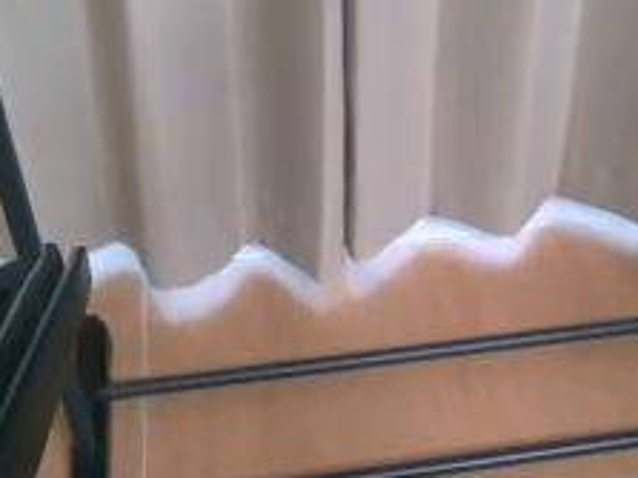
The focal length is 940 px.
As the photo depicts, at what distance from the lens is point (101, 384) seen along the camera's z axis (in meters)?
1.086

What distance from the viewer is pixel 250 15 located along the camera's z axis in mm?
1030

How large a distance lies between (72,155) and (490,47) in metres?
0.497

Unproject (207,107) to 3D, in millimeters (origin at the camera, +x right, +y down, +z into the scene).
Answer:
(-124, -147, 1084)

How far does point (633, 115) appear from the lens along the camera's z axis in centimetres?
118.2

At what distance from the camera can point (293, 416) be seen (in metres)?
1.065

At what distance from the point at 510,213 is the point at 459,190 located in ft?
0.240

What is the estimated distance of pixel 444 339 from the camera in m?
1.153

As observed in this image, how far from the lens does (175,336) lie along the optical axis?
3.844ft

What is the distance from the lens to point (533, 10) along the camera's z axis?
103.1 centimetres

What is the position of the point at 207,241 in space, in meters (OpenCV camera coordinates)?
(-0.139, 0.004, 1.198)

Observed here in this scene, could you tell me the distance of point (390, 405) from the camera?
1.074m

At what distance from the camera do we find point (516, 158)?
45.77 inches

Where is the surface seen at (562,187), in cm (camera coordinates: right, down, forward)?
(33.4, -7.1, 129.5)

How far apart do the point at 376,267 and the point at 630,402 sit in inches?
14.63

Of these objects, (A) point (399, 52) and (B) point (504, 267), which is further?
(B) point (504, 267)

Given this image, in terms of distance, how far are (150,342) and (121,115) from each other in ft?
0.918

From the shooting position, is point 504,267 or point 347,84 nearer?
point 347,84

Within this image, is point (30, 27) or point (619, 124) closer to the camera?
point (30, 27)

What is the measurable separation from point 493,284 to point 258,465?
40.4 cm

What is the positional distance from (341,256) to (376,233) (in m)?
0.053
